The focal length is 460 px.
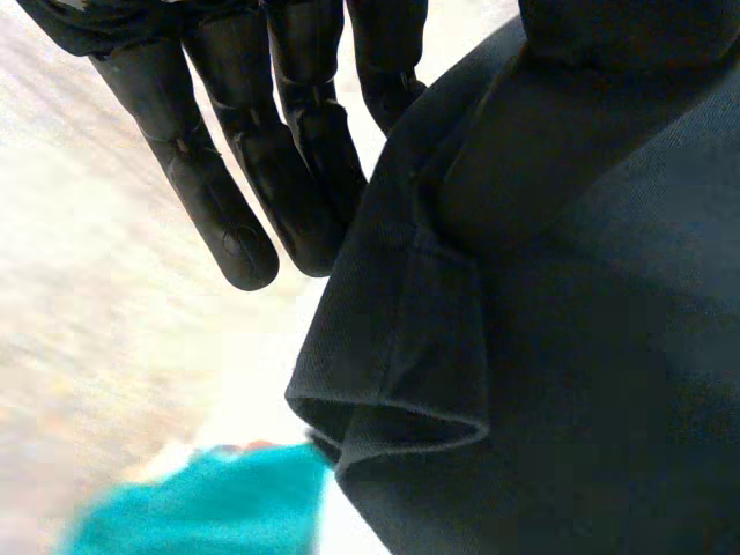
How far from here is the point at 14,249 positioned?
538 mm

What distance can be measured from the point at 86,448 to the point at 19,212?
11.93 inches

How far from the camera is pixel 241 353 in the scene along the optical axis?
0.669 m

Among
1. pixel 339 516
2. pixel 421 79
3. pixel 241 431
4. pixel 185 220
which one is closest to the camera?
pixel 339 516

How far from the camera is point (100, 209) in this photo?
582 mm

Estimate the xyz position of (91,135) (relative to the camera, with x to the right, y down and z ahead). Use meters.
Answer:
(-0.359, -0.187, 0.578)

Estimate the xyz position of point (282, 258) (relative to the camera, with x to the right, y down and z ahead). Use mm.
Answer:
(-137, -36, 702)

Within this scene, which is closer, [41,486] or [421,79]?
[41,486]

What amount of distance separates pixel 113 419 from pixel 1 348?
0.153 m

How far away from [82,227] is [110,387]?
210 mm

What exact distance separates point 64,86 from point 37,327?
303 mm

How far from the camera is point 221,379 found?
65.4cm

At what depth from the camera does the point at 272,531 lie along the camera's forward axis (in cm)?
32.1

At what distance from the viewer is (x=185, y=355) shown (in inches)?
24.84

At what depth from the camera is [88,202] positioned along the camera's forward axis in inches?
22.65

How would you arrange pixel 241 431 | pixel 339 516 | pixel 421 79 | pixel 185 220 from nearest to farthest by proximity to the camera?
pixel 339 516, pixel 241 431, pixel 185 220, pixel 421 79

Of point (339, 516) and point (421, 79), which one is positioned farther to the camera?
point (421, 79)

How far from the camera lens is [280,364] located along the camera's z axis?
0.577m

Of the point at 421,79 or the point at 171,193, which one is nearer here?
the point at 171,193

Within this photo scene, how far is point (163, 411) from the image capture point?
0.616m

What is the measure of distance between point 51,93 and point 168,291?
0.282 m

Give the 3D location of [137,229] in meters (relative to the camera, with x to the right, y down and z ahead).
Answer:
(-0.312, -0.069, 0.602)

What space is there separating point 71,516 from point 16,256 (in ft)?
1.082
